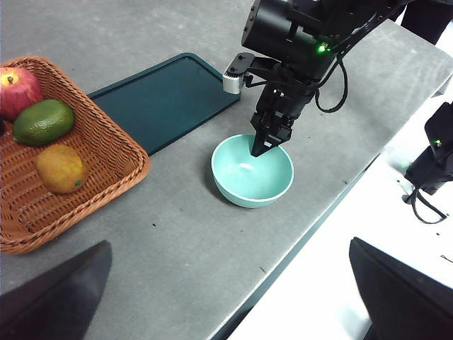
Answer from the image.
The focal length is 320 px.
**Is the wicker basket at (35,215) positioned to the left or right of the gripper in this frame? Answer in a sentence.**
With the gripper as reference, the wicker basket at (35,215) sits to the left.

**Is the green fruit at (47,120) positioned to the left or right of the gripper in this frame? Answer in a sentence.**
With the gripper as reference, the green fruit at (47,120) sits to the left.

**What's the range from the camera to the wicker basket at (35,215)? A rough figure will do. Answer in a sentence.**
Relative to the camera, the wicker basket at (35,215) sits at a depth of 41 cm.

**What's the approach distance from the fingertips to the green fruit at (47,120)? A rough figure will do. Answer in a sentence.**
Depth-wise, along the approach, the green fruit at (47,120) lies in front of the fingers by 33 cm.

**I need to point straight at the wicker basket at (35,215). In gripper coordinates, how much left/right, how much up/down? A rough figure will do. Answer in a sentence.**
To center the wicker basket at (35,215) on the tool axis, the gripper moves 25 cm to the left and 13 cm down.

